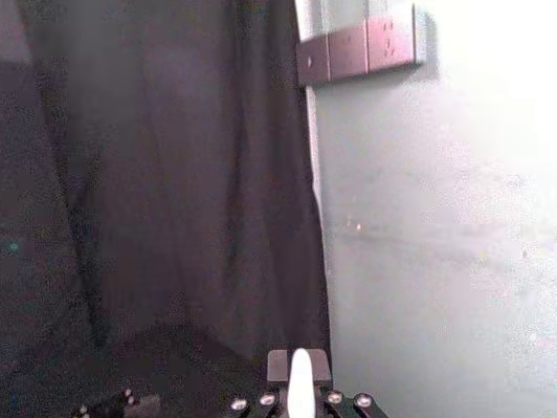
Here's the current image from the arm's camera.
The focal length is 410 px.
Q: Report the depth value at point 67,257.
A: About 73.9 centimeters.
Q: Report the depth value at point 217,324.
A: About 90.6 centimeters.
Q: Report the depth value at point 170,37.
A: About 77.0 centimeters.
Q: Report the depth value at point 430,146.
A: About 71.1 centimeters.
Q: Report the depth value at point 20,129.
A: About 66.8 centimeters.
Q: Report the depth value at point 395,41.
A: About 68.3 centimeters.
